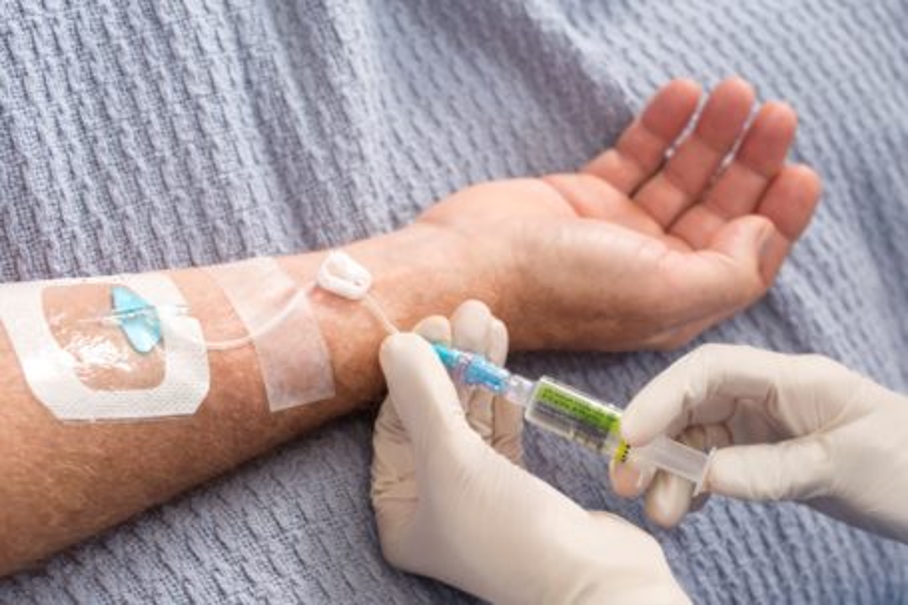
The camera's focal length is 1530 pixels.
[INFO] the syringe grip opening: 0.7 inches
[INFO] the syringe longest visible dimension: 4.5 inches
